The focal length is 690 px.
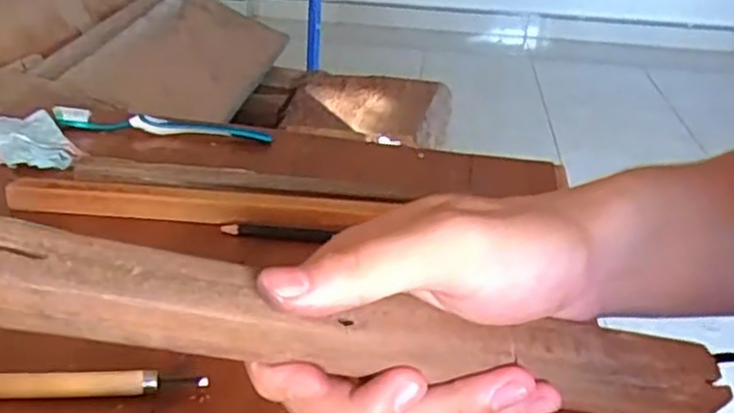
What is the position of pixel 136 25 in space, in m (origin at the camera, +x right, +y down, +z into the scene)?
(-0.519, -0.408, 1.528)

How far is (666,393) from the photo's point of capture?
26.1 cm

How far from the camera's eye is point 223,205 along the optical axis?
1.482 ft

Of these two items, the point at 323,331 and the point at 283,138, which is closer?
the point at 323,331

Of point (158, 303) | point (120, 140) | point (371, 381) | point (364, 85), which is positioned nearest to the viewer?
point (158, 303)

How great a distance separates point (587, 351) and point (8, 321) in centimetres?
19.5

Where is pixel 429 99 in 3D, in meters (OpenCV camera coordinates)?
(0.130, -0.231, 1.533)

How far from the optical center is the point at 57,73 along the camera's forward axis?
1314 millimetres

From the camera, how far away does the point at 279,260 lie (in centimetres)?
44.8

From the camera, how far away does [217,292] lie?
20.8cm

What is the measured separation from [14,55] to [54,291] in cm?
134.6

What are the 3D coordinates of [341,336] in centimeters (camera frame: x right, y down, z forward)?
(-0.8, 4.1, 21.9)

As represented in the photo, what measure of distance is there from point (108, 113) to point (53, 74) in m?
0.378

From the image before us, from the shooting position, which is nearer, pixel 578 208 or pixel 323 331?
pixel 323 331

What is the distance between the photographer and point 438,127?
4.653ft

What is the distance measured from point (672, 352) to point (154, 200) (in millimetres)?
320

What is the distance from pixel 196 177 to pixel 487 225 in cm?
29.6

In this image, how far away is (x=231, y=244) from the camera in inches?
17.61

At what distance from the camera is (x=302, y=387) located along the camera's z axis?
0.725 feet

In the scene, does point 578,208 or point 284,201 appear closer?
point 578,208

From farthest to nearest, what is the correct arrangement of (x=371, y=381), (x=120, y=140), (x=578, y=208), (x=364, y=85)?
(x=364, y=85)
(x=120, y=140)
(x=578, y=208)
(x=371, y=381)

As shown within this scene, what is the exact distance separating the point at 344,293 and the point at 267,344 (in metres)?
0.030

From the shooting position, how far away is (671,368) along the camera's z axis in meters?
0.266
